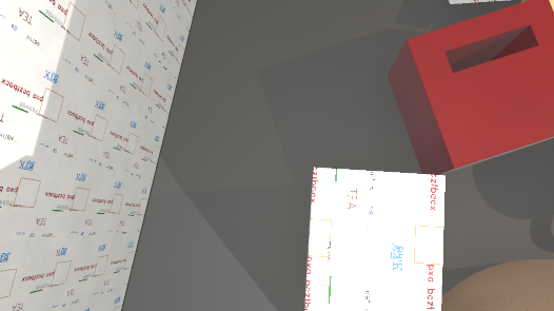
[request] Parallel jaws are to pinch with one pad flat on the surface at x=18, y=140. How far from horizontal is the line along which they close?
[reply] 0°
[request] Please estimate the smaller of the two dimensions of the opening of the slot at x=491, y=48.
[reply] 16 mm
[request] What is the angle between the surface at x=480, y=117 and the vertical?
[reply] 90°
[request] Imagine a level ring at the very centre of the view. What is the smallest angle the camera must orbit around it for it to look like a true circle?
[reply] 11°
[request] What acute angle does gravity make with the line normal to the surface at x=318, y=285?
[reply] 0°
